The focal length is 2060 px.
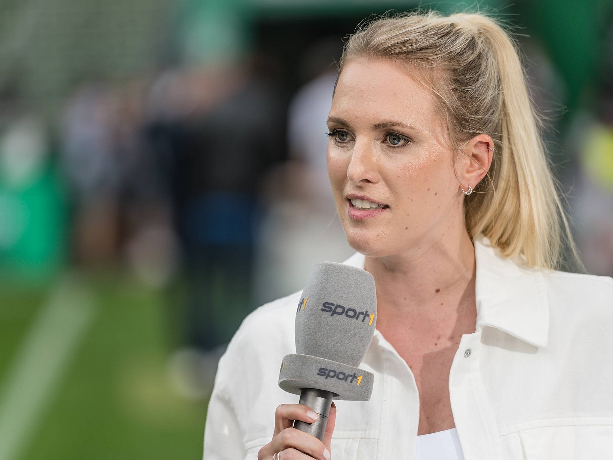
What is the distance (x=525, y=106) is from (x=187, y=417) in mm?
8777

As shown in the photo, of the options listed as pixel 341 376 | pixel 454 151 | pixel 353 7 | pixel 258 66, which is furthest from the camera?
pixel 353 7

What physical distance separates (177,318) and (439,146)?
13721 mm

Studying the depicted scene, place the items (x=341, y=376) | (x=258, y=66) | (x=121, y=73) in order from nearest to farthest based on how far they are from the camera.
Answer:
(x=341, y=376) < (x=258, y=66) < (x=121, y=73)

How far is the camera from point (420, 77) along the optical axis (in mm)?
5423

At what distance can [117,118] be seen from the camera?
2684 centimetres

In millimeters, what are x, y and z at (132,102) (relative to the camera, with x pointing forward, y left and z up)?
(26651, 2252, 1642)

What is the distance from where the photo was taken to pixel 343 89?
5.48 m

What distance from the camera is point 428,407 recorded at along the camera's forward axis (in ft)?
18.2

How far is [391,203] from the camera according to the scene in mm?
5368

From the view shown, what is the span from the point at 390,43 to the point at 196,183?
1120cm

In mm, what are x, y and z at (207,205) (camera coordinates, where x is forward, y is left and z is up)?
(16576, 791, 194)

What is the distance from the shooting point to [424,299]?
584 cm

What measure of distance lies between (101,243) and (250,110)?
1147cm

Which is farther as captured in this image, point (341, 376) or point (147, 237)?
point (147, 237)

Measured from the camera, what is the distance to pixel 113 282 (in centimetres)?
2520

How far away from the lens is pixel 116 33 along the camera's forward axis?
108 feet

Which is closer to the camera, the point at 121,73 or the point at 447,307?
the point at 447,307

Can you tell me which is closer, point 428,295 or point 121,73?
point 428,295

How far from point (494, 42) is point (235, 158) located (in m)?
10.5

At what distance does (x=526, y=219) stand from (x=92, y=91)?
2226 centimetres

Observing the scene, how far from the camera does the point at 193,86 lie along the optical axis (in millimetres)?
17732

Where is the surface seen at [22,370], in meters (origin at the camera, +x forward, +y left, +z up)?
(17.14, 2.36, -1.16)
